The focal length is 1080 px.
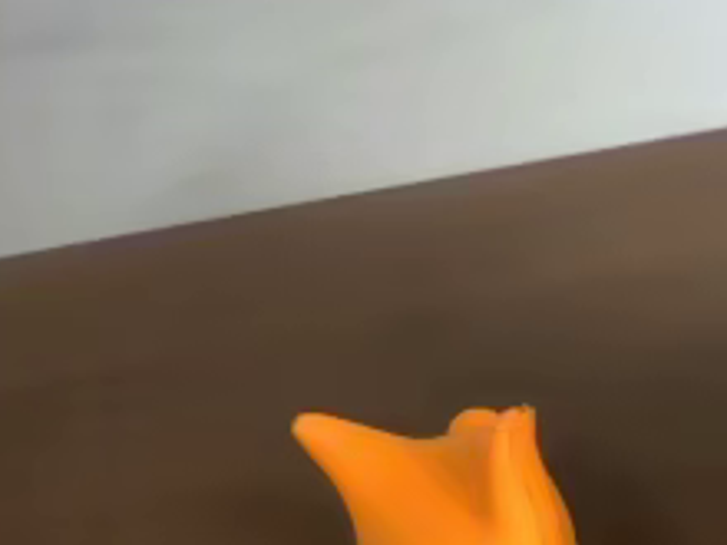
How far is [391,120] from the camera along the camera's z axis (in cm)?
61.7

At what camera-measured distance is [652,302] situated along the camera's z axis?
47.2cm

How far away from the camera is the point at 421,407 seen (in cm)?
42.9

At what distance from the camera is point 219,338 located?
503mm

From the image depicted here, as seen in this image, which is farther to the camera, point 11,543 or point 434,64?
point 434,64

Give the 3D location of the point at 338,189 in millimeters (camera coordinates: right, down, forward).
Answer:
(-14, -48, 631)

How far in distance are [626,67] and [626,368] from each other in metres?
0.248

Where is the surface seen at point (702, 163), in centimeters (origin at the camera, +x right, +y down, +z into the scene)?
(18.8, -6.0, 59.8)

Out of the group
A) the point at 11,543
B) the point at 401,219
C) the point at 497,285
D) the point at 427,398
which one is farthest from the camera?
the point at 401,219

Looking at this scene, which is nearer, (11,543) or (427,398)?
(11,543)

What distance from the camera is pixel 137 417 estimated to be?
0.453 meters

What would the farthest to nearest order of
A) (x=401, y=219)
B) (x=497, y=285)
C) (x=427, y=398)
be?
(x=401, y=219) → (x=497, y=285) → (x=427, y=398)

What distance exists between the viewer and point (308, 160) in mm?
622

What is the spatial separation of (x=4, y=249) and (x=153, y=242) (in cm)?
9.1

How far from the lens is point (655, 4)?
0.607m

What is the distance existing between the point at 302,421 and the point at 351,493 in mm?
28

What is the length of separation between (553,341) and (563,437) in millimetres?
68

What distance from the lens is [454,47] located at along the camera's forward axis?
1.983 feet

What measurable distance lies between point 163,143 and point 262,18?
3.54 inches

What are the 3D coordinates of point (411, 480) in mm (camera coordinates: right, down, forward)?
(14, 59, 302)

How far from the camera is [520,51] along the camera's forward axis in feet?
1.998

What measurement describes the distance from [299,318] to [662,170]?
0.229m
